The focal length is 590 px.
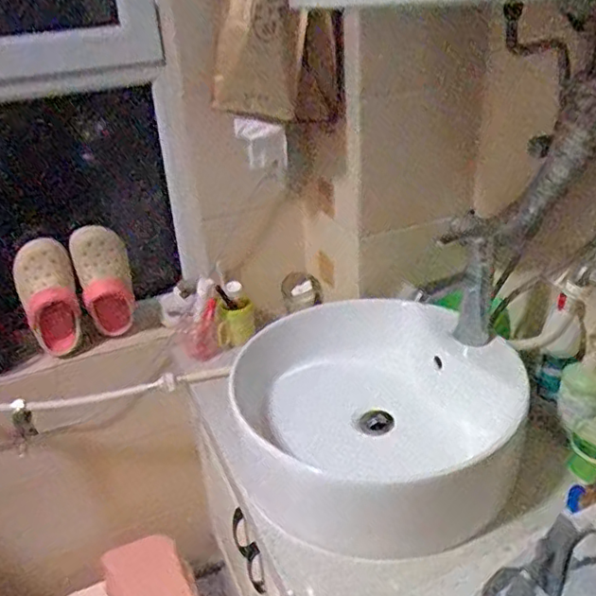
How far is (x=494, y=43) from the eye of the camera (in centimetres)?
101.3

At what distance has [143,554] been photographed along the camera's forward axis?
1.41 m

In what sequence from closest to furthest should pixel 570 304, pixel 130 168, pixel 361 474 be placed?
pixel 570 304 → pixel 361 474 → pixel 130 168

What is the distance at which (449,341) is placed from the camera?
1.01 meters

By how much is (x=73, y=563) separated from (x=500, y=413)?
1.21m

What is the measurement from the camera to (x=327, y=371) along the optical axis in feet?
3.51

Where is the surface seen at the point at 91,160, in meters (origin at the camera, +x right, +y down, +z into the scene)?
(-0.486, -0.323, 1.390)

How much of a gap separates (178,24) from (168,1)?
7.1 centimetres

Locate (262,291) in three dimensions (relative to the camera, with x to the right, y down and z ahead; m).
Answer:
(-0.083, -0.014, 1.392)

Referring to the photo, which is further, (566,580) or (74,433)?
(74,433)

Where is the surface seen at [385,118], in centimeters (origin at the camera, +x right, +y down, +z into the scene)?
(15.4, -31.6, 104.2)

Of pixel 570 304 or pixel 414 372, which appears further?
pixel 414 372

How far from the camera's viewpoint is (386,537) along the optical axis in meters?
0.83

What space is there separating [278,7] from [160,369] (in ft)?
2.52

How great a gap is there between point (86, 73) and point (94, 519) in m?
1.07

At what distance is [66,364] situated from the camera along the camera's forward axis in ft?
4.15

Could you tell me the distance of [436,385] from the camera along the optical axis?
98.5 centimetres

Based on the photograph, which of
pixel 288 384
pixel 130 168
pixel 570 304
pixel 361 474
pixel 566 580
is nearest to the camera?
pixel 566 580

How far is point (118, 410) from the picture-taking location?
1.32 meters

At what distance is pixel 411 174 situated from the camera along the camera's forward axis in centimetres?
113.6

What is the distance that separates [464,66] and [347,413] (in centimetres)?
63.6

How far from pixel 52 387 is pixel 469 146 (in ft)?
3.21

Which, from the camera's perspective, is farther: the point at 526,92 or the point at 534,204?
the point at 526,92
